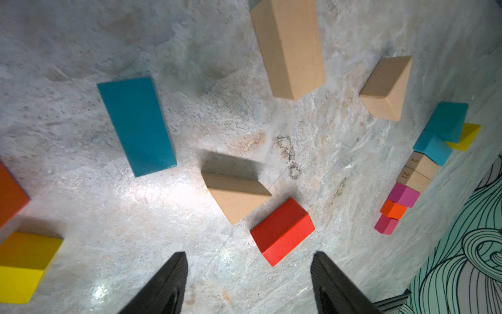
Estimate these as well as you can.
[request] If a scanner read the photo column by column starting from the left, which would it reach first: the teal block near (129, 97) or the red block near (286, 227)?
(1) the teal block
(2) the red block
[reply] (1)
[request] Tapping the red block near (286, 227) on its left side as the camera sees it: will that move the red block near (286, 227) away from the teal block near (129, 97)?
(1) no
(2) yes
[reply] (2)
[request] If a radar at the camera scanned the scene, which of the red block near (286, 227) or the teal block near (129, 97) would give the longer echo delay?
(1) the teal block
(2) the red block
[reply] (2)
